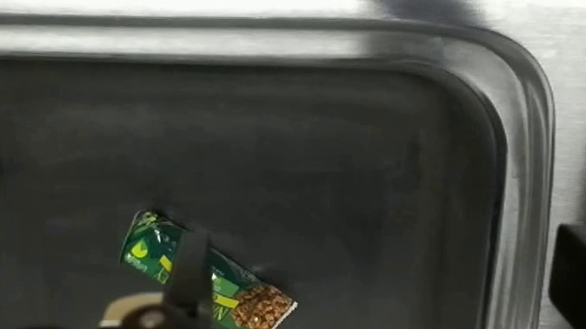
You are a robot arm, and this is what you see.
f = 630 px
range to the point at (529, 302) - 0.332 m
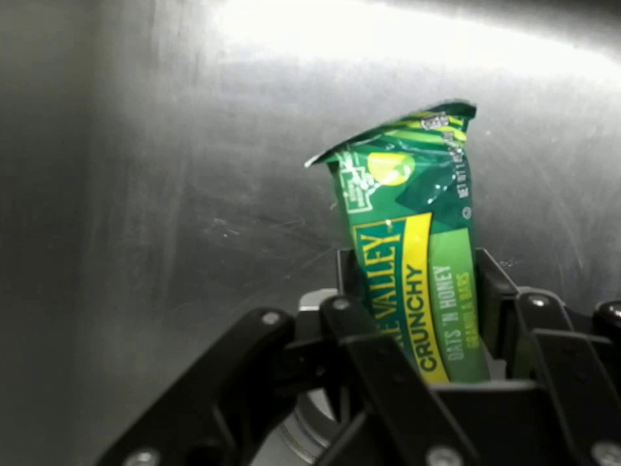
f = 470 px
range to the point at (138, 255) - 0.303 m
